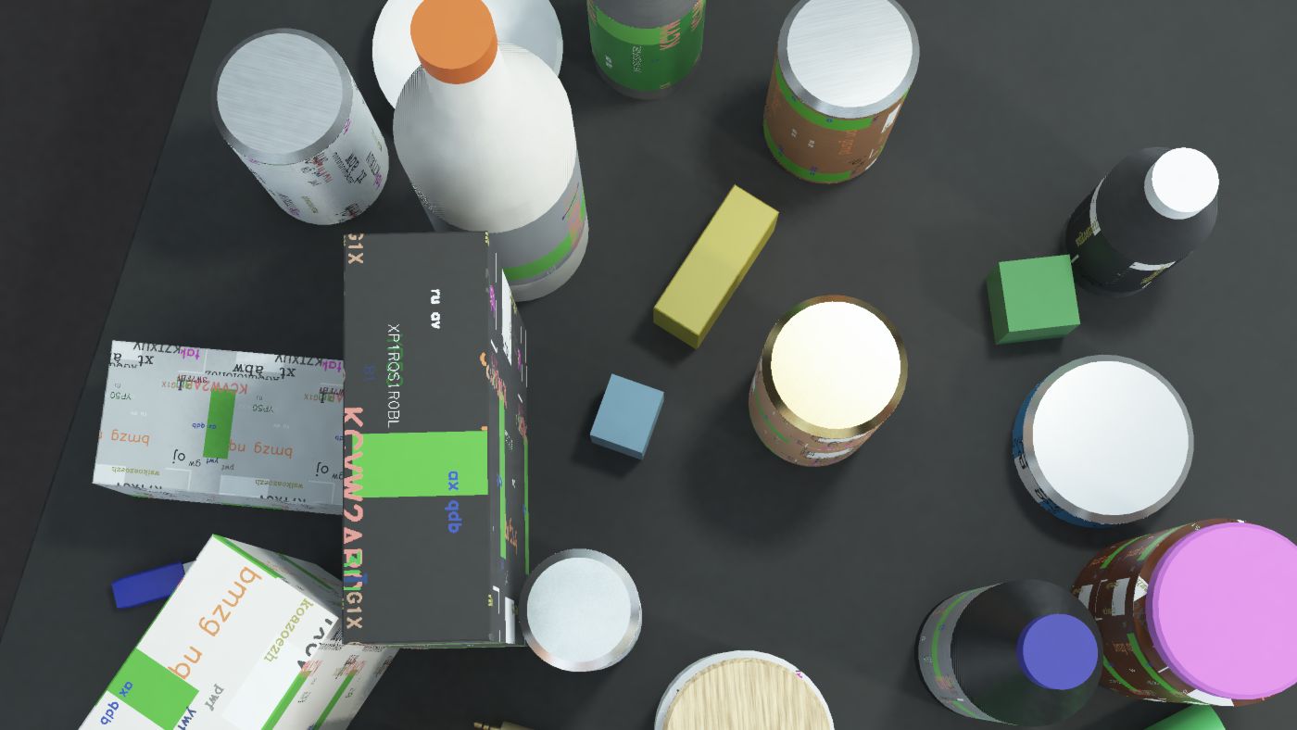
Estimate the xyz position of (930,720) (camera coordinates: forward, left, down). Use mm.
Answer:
(890, -142, 178)

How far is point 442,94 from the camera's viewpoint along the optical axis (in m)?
0.669

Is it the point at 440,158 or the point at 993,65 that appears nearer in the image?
the point at 440,158

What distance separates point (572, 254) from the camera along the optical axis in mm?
891

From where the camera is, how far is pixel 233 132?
0.815 metres

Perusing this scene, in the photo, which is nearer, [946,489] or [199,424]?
[199,424]

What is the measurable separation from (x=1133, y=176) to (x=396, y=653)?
429mm

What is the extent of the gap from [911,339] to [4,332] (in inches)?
26.85

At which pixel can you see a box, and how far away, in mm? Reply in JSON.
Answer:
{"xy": [222, 427], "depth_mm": 845}

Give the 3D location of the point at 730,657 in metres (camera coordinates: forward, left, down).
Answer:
(0.777, -0.036, 0.128)

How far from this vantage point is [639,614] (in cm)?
77.0

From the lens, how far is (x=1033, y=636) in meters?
0.711

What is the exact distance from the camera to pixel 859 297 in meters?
0.926

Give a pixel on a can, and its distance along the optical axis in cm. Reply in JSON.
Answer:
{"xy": [580, 610], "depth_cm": 76.6}

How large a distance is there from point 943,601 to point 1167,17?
0.338 m

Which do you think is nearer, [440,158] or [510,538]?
[440,158]

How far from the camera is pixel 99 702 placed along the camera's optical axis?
2.233 ft

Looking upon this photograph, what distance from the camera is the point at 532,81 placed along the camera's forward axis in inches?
28.32

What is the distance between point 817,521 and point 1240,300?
25.1cm
